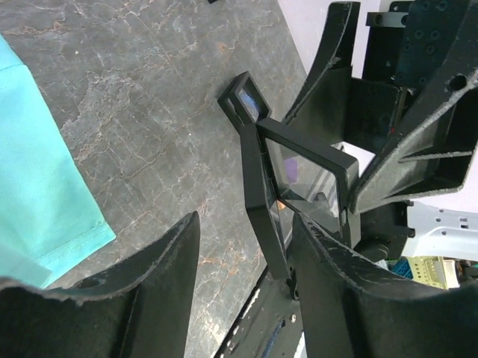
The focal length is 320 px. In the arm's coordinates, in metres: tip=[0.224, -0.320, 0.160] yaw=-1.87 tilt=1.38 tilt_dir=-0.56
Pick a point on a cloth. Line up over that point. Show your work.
Cloth: at (17, 224)
Going straight down, the gripper lands at: (89, 251)
Offset right in the image ≈ -0.048 m
Offset up in the image ≈ 0.011 m
Image right, in the arm's axes = (cos(yaw), sin(yaw)) = (cos(-1.87), sin(-1.87)) = (-0.295, -0.956)
Image up, in the arm's axes = (-sin(yaw), cos(yaw)) = (0.956, -0.295)
Move = offset right · image right + offset up · image up = -0.048 · (-0.295, -0.956) + 0.011 · (0.956, -0.295) = (0.025, 0.043) m
Target = tip + move = (0.224, -0.320) + (0.025, 0.043) = (0.249, -0.277) m
Length of the move = √(0.025² + 0.043²) = 0.050 m
Already lined up (within 0.02 m)? 0.050 ≥ 0.02, so no
